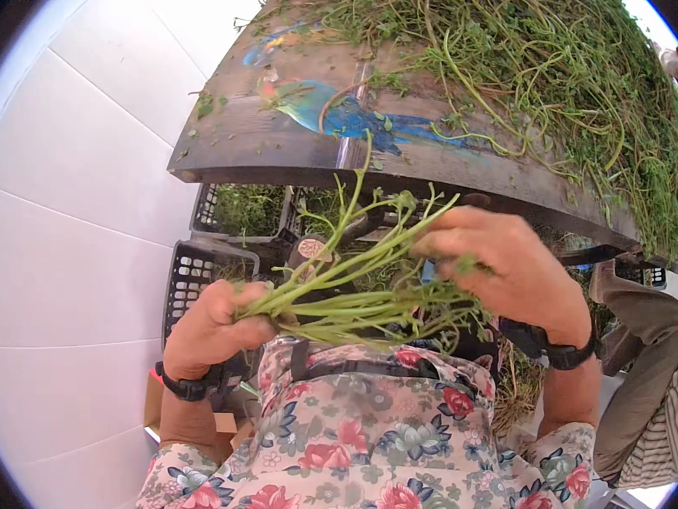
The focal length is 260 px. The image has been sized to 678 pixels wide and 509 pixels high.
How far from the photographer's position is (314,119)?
24.6 centimetres

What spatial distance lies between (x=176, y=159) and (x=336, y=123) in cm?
20.8

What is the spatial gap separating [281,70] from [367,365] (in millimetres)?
393

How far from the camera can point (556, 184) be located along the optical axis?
0.199 metres

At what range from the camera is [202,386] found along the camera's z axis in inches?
8.64

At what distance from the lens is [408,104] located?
0.768ft

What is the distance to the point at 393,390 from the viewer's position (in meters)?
0.244

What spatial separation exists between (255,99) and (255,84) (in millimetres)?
32

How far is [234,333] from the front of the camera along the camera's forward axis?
0.181m

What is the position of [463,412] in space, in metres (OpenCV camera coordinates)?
(0.130, 0.166, 0.214)

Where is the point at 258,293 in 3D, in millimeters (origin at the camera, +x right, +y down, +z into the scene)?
(-58, 27, 178)

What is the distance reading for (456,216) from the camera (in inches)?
6.89

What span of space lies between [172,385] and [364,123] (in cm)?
33.1

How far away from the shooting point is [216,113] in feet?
0.905

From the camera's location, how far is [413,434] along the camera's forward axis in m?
0.187

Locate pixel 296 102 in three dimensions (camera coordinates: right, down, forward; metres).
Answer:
(-0.049, -0.172, 0.257)

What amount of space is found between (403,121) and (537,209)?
994 mm
